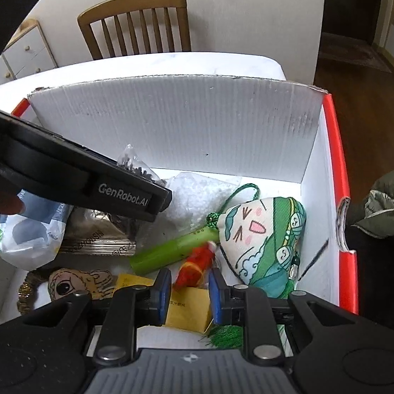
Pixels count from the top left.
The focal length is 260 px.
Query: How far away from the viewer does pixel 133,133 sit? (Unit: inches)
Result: Pixel 133,133 sits about 9.4 inches away.
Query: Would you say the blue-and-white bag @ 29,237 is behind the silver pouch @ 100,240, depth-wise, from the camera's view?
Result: no
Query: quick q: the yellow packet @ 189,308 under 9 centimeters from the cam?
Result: no
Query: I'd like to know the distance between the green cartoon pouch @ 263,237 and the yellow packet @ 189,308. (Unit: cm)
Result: Roughly 6.9 centimeters in a straight line.
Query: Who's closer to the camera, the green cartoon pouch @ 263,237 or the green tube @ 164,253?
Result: Closer: the green cartoon pouch
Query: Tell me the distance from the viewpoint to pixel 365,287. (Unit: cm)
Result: Its depth is about 44.5 centimeters.
